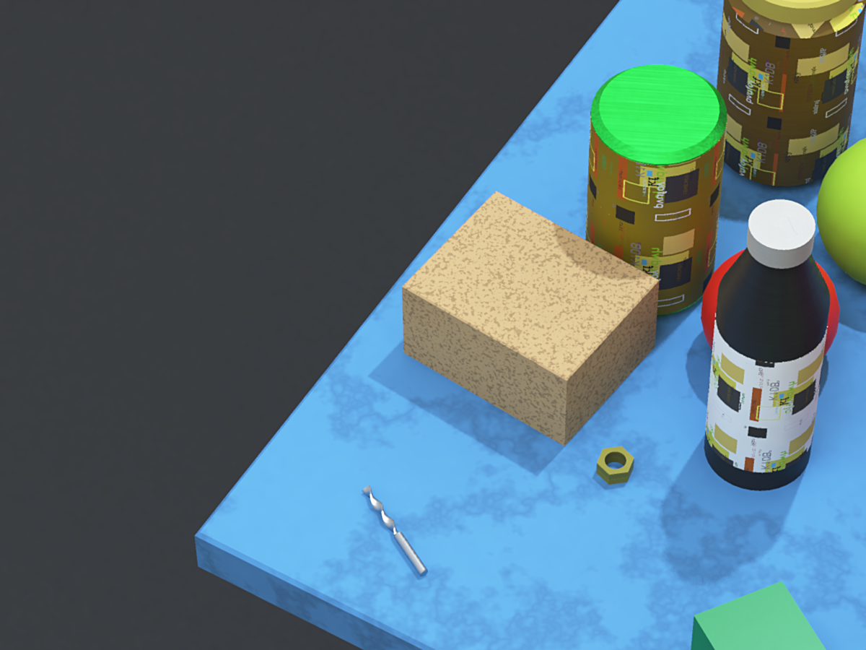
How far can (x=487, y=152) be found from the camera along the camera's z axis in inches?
108.27

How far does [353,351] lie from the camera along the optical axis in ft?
5.34

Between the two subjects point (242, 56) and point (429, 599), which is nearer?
point (429, 599)

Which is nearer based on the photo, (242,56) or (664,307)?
(664,307)

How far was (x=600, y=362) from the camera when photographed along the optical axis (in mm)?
1574

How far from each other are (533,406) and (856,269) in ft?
0.59

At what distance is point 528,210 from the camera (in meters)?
1.62

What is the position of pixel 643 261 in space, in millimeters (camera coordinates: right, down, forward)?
(104, -31, 1603)

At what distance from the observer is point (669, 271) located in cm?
160.9

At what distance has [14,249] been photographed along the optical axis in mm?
2687

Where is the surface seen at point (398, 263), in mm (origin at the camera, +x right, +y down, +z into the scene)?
(-28, -51, 2673)

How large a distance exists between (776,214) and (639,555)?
0.621 feet

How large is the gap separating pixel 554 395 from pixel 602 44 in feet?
0.90

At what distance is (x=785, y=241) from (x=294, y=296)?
1.23m

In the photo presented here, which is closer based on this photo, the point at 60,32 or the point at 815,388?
the point at 815,388

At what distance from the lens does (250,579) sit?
156.0cm

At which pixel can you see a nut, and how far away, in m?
(615,457), 1.579 m

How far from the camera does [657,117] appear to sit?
61.46 inches
